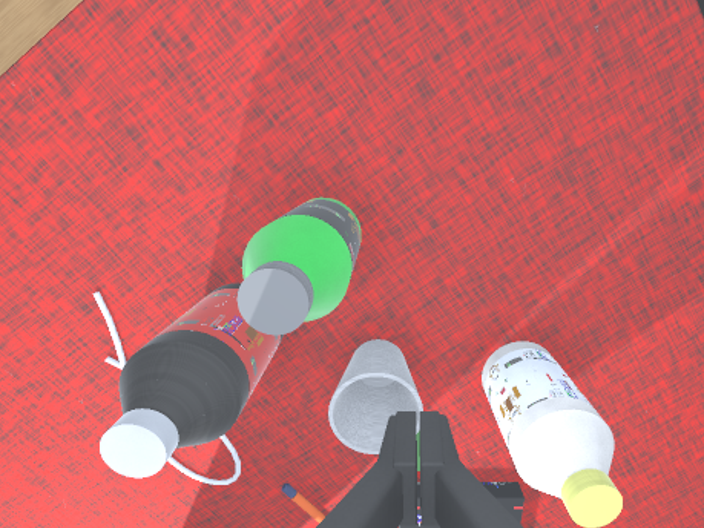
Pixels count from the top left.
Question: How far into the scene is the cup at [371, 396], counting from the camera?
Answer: I'd estimate 35.8 centimetres.

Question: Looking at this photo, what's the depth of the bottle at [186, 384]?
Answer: The depth is 23.7 centimetres.

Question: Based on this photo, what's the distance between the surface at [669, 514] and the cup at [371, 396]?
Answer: My estimate is 33.7 centimetres.

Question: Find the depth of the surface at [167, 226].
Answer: The camera is 35.7 centimetres from the surface at [167, 226].

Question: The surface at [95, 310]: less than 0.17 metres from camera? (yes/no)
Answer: No.

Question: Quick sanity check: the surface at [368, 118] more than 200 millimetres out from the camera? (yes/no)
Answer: Yes.

